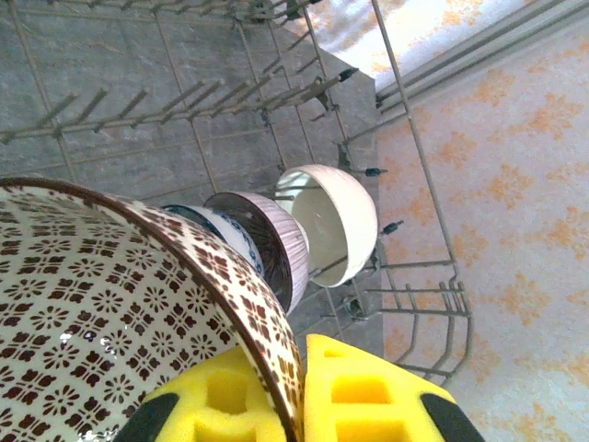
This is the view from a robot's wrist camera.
<question>Which is closer to the camera if you compare the spot at (259, 425) and the spot at (62, 175)?</question>
<answer>spot at (259, 425)</answer>
<question>From this vantage point, how far off is the spot at (389, 97), in centimetres? A rough figure will do. Digits only.</question>
<answer>61</answer>
<question>Work out how far the spot at (41, 74) is from the camera's viewpoint. (in centimetres) A rough figure will do. Digits only.</question>
<answer>30</answer>
<question>What's the distance to the spot at (429, 395) from the camera position, in centimetres? A rough figure will do. Digits only.</question>
<answer>6</answer>
<question>The spot at (429, 395) is how far from the spot at (389, 97), in centimetres? A rough figure will do. Digits only.</question>
<answer>61</answer>
<question>I need the actual distance from the spot at (41, 74) to the spot at (62, 175), not the on-screen one. (in centimetres) A rough figure will do. Digits only.</question>
<answer>9</answer>
<question>For this image, is the spot at (413, 267) less than 78 cm away from the camera?</question>
<answer>Yes.</answer>
